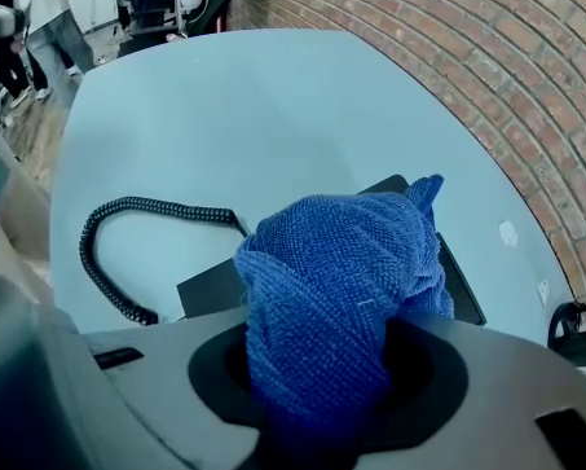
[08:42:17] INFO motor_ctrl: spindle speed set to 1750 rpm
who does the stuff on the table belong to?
the photo can't tell me who owns any of it.
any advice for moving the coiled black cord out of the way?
lift it gently and lay it aside without yanking, since it may be attached to something.
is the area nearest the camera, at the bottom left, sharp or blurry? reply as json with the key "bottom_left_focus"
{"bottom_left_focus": "blurry"}
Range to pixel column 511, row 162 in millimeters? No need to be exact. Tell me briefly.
Pixel column 511, row 162 sits about 264 millimetres away.
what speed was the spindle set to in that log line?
1750 rpm
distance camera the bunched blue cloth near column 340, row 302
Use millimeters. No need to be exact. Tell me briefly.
That's 74 millimetres.
